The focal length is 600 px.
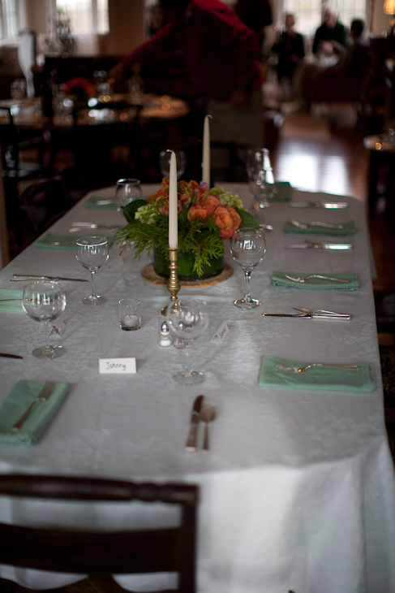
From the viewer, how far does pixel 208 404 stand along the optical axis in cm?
120

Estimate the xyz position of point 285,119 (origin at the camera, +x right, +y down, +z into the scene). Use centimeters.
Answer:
(154, -312, 1063)

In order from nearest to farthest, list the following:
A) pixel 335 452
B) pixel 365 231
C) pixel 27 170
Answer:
1. pixel 335 452
2. pixel 365 231
3. pixel 27 170

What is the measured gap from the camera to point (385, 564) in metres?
1.18

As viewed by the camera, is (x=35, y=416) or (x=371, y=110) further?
(x=371, y=110)

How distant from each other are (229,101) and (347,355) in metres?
3.03

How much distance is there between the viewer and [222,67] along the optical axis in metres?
3.74

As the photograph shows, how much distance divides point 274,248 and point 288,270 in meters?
0.23

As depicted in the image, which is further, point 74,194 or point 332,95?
point 332,95

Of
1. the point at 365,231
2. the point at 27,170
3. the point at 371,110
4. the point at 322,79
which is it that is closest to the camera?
the point at 365,231

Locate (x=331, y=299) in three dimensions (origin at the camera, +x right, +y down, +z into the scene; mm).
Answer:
(380, 8, 1719)

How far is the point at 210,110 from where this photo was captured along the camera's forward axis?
4242 millimetres

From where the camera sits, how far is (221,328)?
1.48m

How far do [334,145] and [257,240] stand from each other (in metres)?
7.05

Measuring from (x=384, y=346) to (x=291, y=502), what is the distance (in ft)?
4.02

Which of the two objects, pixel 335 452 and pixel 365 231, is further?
pixel 365 231

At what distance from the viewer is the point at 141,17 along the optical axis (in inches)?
409

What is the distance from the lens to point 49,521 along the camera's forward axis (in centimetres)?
106

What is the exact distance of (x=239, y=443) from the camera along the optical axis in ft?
3.55

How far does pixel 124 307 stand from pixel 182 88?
6.17 meters

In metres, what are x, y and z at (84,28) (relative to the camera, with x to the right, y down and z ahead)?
(-2.29, -5.43, 12.28)

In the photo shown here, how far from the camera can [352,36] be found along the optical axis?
34.9 ft

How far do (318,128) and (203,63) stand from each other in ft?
20.7
